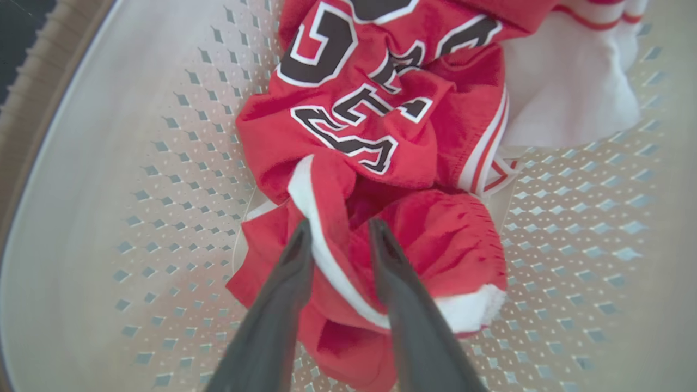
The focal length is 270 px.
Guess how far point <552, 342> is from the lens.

That's 4.7 in.

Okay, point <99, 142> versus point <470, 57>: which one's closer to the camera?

Pretty sure it's point <99, 142>.

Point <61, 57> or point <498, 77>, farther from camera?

The farther one is point <498, 77>.

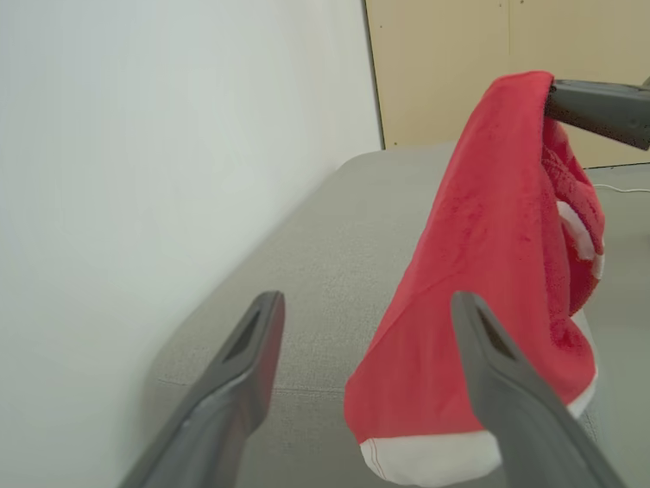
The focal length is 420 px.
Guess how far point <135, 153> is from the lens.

That's 25.2 in.

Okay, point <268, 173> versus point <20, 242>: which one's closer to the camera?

Pretty sure it's point <20, 242>.

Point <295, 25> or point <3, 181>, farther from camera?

The farther one is point <295, 25>.

